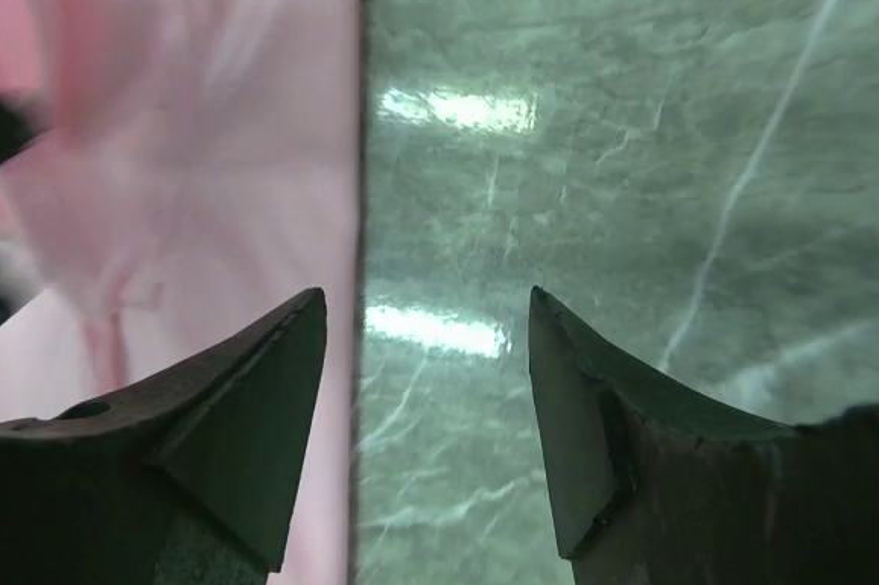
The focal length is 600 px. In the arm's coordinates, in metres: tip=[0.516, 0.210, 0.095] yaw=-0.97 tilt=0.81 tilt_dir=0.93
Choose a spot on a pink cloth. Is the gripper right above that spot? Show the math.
Pink cloth: at (171, 9)
Spot straight below the gripper: (495, 261)
Error right in the picture ≈ -0.132 m
Error up in the picture ≈ 0.096 m
Picture right, in the arm's axes = (cos(yaw), sin(yaw)) = (cos(-0.97), sin(-0.97)) = (0.565, -0.825)
Picture up, in the arm's axes = (-sin(yaw), cos(yaw)) = (0.825, 0.565)
Move = error right × picture right + error up × picture up = -0.132 × (0.565, -0.825) + 0.096 × (0.825, 0.565) = (0.005, 0.163) m
New position = tip + move = (0.516, 0.210) + (0.005, 0.163) = (0.521, 0.373) m
Distance to move = √(0.005² + 0.163²) = 0.163 m
Lined up (within 0.02 m)? 0.163 ≥ 0.02, so no
